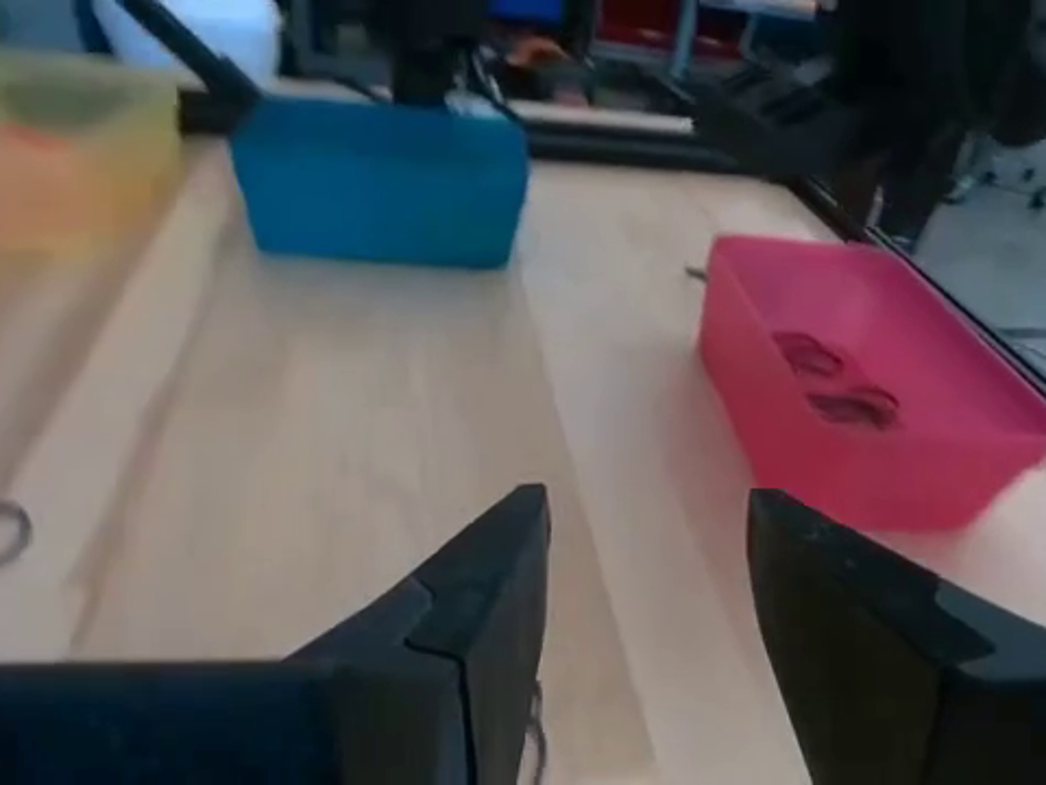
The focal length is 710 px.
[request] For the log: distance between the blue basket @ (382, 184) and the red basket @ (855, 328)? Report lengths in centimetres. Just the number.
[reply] 31.7
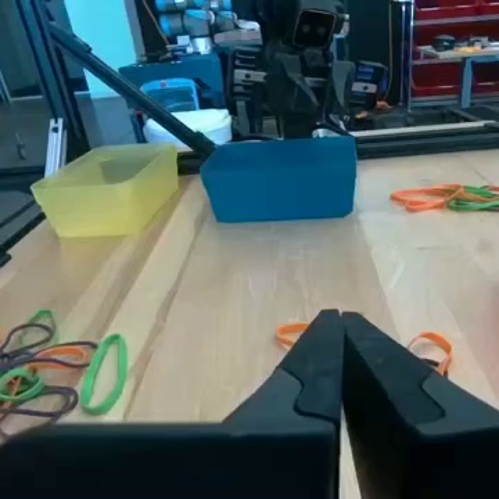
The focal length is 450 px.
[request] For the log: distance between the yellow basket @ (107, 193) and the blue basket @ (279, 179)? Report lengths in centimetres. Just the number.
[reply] 19.7
